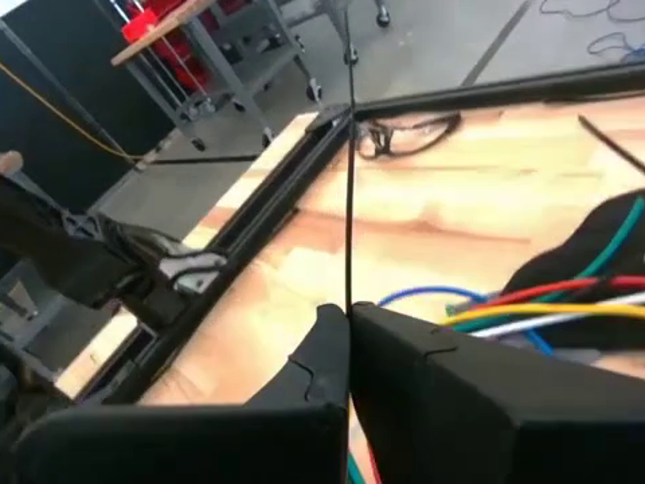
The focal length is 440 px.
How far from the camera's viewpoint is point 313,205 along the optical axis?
0.532 metres

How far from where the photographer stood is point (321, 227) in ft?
1.611

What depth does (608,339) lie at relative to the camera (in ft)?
0.838

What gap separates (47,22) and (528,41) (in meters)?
3.789

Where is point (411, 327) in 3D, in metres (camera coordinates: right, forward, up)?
(0.017, 0.083, -0.016)

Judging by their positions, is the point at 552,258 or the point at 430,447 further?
the point at 552,258

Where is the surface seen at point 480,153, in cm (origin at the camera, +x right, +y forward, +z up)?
(15.7, 43.9, 8.8)

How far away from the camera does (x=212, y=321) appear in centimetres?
47.1

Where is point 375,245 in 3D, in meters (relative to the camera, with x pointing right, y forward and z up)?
(0.050, 0.422, -0.003)

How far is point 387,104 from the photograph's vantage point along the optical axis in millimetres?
582

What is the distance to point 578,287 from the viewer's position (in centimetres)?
28.3

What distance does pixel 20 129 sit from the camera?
3.677 metres

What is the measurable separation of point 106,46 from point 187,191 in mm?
1836

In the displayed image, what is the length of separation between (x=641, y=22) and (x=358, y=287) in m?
2.196

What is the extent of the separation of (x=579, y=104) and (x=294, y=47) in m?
3.095

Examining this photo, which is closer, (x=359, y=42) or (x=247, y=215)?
(x=247, y=215)

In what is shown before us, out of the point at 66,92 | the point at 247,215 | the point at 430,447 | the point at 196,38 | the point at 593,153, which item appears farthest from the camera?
the point at 66,92

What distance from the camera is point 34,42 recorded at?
361.0cm

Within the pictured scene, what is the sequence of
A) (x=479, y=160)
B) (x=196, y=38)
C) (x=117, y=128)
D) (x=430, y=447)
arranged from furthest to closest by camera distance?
1. (x=117, y=128)
2. (x=196, y=38)
3. (x=479, y=160)
4. (x=430, y=447)

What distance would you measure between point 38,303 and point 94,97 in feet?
7.786

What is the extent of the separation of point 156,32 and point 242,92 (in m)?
0.634

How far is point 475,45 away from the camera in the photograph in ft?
8.164

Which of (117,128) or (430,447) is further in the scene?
(117,128)
